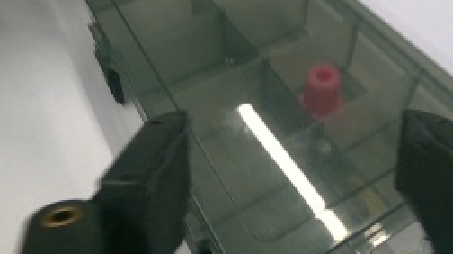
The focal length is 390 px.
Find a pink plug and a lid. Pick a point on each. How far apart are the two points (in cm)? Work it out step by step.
Pink plug: at (322, 80), depth ~ 20.2 cm
Lid: at (243, 44), depth ~ 21.8 cm
Gap in the image plane ~ 4.7 cm
Depth gap = 21.8 - 20.2 = 1.6 cm
Total distance = sqrt(gap in the image plane**2 + depth gap**2) = sqrt(4.7**2 + 1.6**2) = 5.0 cm
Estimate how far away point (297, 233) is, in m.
0.137
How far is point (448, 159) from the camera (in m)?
0.079
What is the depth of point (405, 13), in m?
0.287
